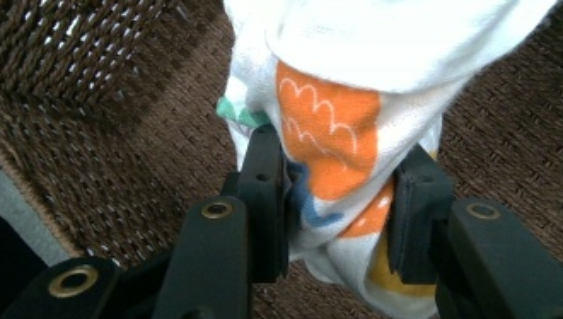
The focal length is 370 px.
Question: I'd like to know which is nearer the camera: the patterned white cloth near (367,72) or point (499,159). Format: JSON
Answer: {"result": "patterned white cloth near (367,72)"}

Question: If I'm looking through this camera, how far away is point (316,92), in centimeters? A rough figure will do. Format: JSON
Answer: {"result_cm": 7}

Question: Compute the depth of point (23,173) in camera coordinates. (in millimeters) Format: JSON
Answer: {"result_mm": 210}

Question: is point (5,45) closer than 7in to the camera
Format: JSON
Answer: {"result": false}

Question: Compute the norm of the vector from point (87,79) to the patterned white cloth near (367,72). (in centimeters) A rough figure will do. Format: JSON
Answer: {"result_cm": 28}

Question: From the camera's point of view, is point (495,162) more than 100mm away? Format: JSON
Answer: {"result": true}

